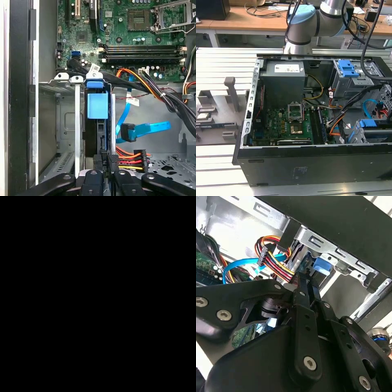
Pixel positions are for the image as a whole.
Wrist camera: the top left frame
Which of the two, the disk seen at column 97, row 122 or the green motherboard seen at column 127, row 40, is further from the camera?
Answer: The green motherboard.
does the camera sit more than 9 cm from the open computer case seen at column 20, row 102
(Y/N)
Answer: Y.
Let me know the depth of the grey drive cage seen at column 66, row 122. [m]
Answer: 0.320 m.
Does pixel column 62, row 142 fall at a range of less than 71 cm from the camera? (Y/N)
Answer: Y.
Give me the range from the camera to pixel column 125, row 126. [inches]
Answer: 8.7 in.
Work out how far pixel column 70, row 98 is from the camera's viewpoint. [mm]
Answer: 322 mm.
